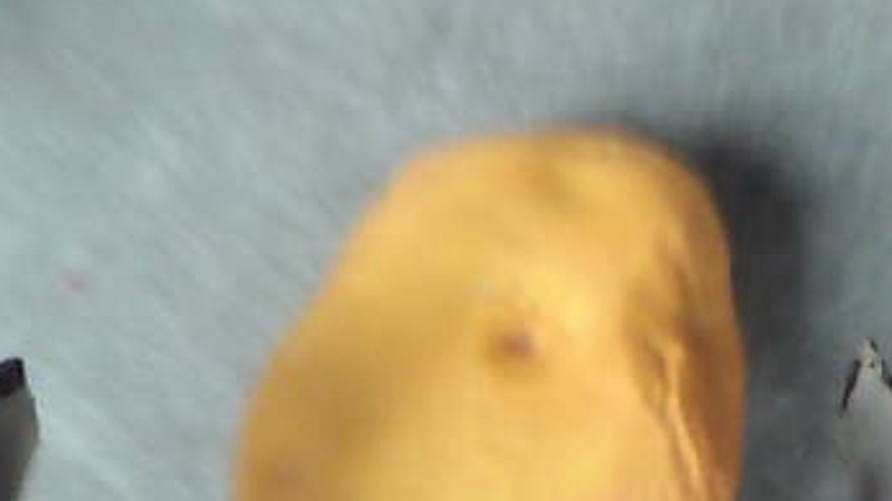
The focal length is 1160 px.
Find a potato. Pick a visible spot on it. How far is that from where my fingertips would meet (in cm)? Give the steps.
Where the fingertips would meet: pixel (441, 391), depth: about 13.4 cm
Potato: pixel (492, 443), depth: about 13.0 cm
Forward = object depth - fingertip depth = 13.0 - 13.4 = -0.4 cm
Right of the fingertips: about 0.6 cm
Down from the fingertips: about 0.5 cm
Straight-line distance = sqrt(forward^2 + right^2 + down^2) = sqrt((-0.4)^2 + 0.6^2 + 0.5^2) = 0.9 cm
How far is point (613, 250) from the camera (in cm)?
13.7
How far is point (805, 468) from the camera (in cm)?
17.6
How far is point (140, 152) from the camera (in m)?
0.207
